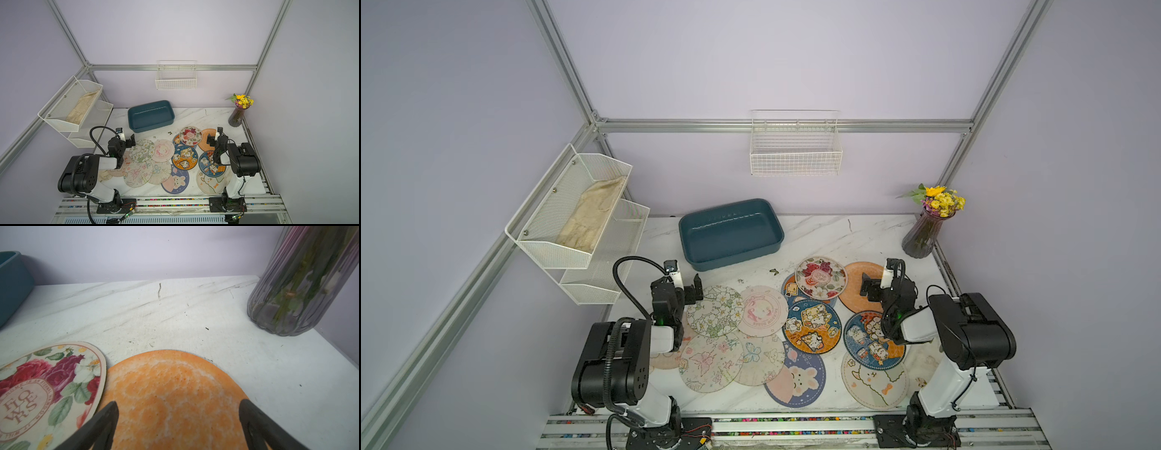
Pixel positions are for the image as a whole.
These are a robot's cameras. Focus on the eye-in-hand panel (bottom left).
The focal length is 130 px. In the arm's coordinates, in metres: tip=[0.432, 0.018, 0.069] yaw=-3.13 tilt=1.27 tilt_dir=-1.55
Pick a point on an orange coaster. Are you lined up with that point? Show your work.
Orange coaster: pixel (175, 381)
Spot straight below the gripper: (178, 426)
Gap right in the image ≈ -0.004 m
Gap up in the image ≈ 0.046 m
Image right, in the arm's axes = (cos(yaw), sin(yaw)) = (cos(-3.13), sin(-3.13)) = (-1.000, -0.012)
Image up, in the arm's axes = (-sin(yaw), cos(yaw)) = (0.012, -1.000)
Move = gap right × image right + gap up × image up = -0.004 × (-1.000, -0.012) + 0.046 × (0.012, -1.000) = (0.005, -0.046) m
New position = tip + move = (0.432, 0.018) + (0.005, -0.046) = (0.437, -0.028) m
Distance to move = √(0.005² + (-0.046)²) = 0.046 m
Lined up (within 0.02 m)? 0.046 ≥ 0.02, so no
